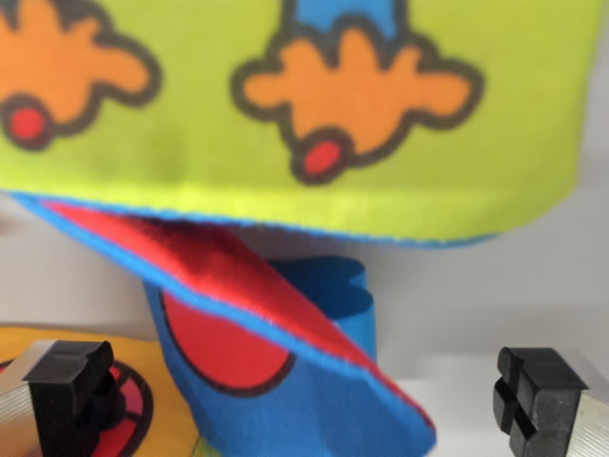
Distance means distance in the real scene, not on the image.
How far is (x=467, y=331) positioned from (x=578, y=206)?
44mm

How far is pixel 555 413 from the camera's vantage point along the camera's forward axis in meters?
0.10

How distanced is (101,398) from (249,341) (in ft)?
0.14

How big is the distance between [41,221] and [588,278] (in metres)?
0.15

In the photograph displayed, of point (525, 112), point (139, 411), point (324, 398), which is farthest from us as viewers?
point (139, 411)

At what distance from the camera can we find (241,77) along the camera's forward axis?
4.2 cm

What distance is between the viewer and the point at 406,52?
4.1cm

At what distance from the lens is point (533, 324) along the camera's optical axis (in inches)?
5.32

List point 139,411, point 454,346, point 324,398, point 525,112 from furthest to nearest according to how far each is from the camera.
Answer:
point 454,346, point 139,411, point 324,398, point 525,112

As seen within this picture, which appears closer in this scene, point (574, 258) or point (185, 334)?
point (185, 334)

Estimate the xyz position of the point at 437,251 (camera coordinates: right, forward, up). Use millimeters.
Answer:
(33, 129, -6)

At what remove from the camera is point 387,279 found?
0.431ft

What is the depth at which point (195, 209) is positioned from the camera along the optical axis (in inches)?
1.84

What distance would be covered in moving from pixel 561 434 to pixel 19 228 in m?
0.14

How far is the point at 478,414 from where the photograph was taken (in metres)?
0.14

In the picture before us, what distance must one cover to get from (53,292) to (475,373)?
0.12 metres

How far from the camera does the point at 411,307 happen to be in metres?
0.13

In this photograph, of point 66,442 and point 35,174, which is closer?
point 35,174

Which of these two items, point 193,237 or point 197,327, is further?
point 197,327

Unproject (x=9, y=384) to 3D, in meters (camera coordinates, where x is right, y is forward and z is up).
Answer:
(-0.057, 0.092, -0.029)

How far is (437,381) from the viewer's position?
14.1cm

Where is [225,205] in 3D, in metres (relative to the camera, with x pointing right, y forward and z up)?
(-0.008, 0.046, 0.002)

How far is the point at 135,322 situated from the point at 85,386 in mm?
37
